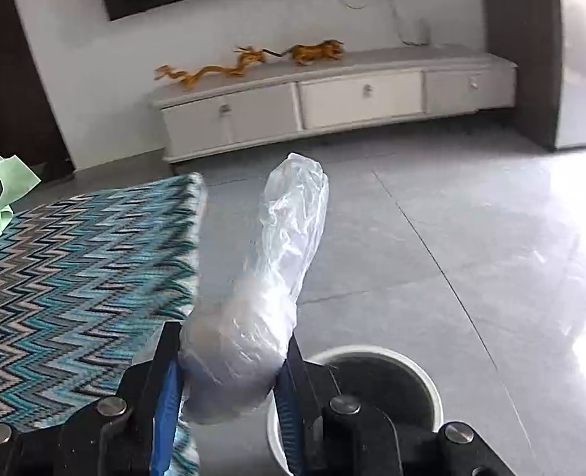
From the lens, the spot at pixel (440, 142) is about 1.726 m away.
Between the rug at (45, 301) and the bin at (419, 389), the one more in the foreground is the rug.
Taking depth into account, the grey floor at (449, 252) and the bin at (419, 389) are 0.689 m apart.
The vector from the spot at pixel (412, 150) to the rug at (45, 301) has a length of 1.618 m.
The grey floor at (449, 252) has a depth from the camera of 1.133 m.
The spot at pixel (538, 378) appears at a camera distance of 0.740 m.
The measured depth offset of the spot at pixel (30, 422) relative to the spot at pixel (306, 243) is 0.160 m.
